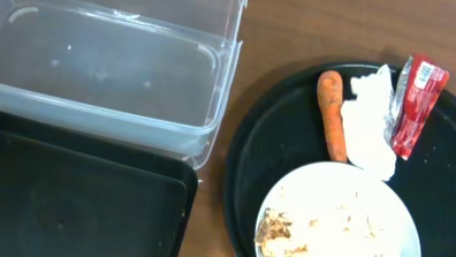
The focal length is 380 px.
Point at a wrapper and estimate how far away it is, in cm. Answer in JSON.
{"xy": [418, 89], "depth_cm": 47.4}
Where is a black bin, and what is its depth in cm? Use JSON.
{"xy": [40, 223], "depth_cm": 40.9}
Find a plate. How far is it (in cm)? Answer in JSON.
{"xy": [410, 246], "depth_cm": 41.9}
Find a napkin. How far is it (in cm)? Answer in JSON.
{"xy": [372, 120], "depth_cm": 46.4}
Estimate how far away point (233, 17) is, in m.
0.421
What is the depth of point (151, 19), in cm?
49.4
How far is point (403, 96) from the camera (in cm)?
47.1
